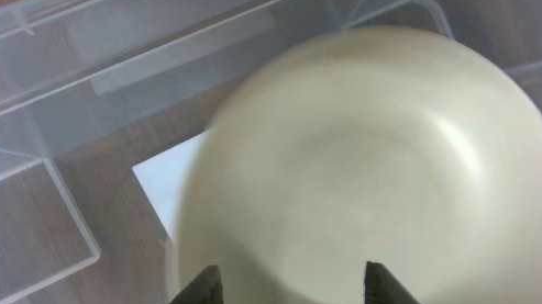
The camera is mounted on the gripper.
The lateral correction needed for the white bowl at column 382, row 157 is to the right.
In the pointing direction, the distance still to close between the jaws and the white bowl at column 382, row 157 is 13.3cm.
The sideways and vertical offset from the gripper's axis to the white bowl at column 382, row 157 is 6.0cm right and 2.4cm down.
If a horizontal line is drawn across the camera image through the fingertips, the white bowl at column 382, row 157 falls above it.
